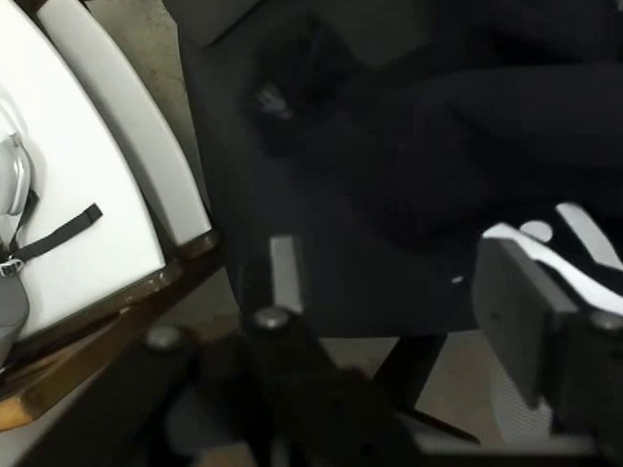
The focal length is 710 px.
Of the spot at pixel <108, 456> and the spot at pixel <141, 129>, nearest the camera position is the spot at pixel <108, 456>.
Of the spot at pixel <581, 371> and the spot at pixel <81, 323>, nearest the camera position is the spot at pixel <581, 371>.
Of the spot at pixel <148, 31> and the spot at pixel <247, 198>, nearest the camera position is the spot at pixel <247, 198>.
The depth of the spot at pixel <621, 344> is 126 millimeters.
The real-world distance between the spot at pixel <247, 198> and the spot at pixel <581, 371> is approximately 876 millimeters.
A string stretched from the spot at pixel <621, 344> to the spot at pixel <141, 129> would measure 976 millimeters.
